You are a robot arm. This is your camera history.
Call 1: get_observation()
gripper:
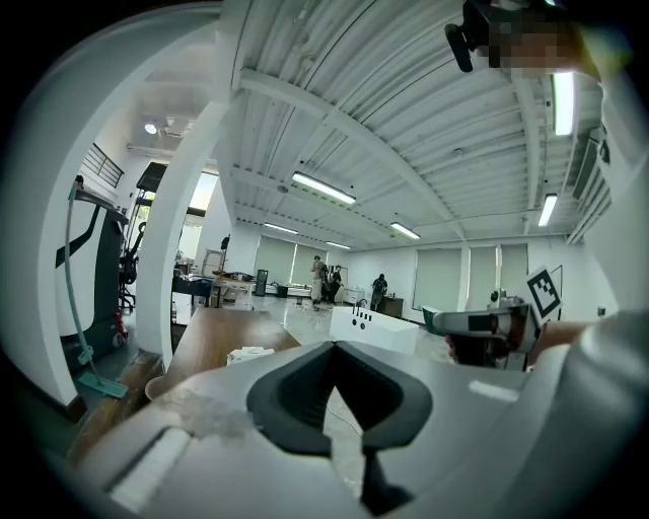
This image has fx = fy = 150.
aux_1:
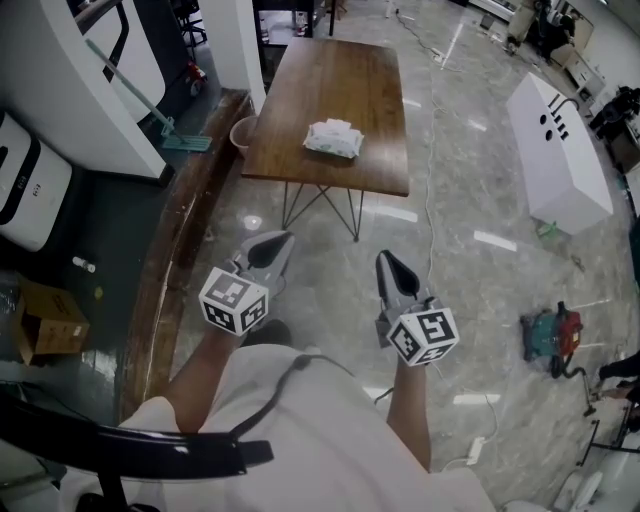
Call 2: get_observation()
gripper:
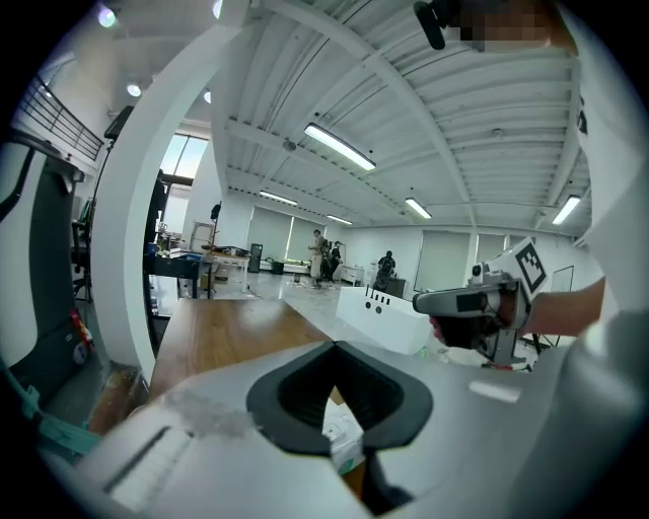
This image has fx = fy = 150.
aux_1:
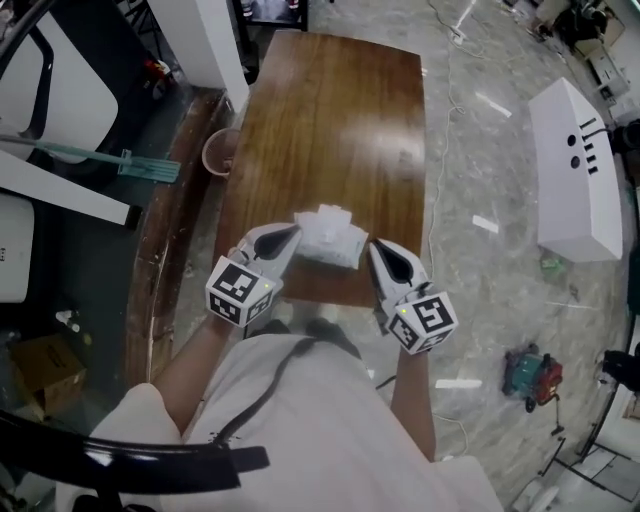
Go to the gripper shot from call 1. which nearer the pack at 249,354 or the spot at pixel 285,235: the pack at 249,354
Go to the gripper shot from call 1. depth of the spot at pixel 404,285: 4.9m
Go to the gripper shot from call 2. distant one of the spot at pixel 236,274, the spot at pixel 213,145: the spot at pixel 236,274
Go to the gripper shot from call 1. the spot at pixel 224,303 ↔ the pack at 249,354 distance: 4.0m
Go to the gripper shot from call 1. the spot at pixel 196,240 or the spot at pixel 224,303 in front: the spot at pixel 224,303
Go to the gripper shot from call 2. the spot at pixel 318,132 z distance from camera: 1.6m
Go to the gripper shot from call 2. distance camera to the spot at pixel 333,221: 5.5m
